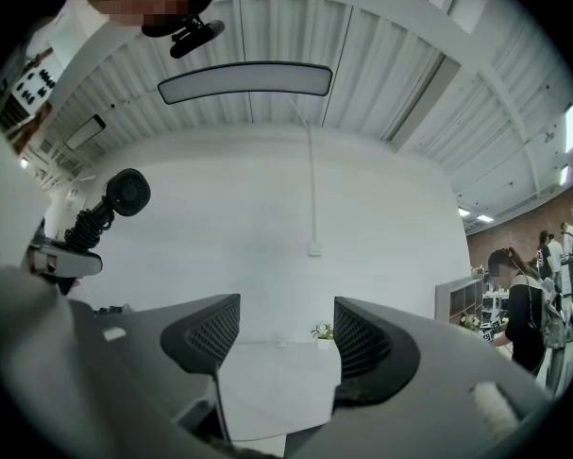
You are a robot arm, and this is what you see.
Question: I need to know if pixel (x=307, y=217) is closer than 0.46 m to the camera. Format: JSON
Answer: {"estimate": false}

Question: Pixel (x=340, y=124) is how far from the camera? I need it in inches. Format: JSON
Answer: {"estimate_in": 47}

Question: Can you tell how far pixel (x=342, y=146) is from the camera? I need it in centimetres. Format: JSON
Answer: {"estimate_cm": 120}

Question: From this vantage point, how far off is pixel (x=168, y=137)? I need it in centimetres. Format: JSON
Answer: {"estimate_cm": 116}

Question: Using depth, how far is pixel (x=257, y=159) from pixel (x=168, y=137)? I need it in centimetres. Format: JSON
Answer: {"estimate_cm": 120}

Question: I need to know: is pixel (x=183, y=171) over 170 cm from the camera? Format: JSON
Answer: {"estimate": false}

